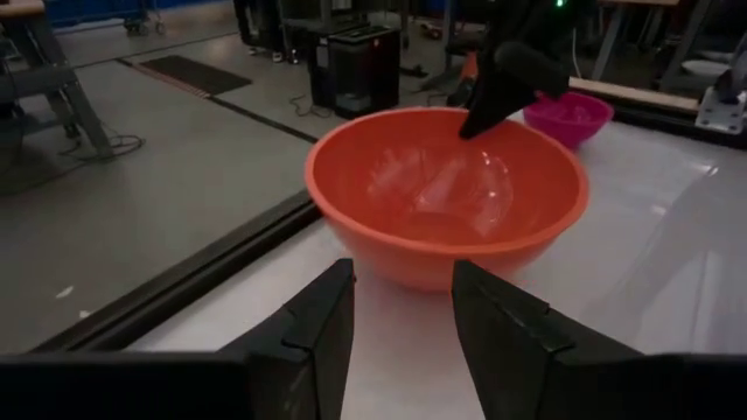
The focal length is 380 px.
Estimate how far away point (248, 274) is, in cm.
35.1
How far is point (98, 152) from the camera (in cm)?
222.5
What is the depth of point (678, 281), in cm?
32.8
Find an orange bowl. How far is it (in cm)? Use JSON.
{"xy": [449, 191], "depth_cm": 38.9}
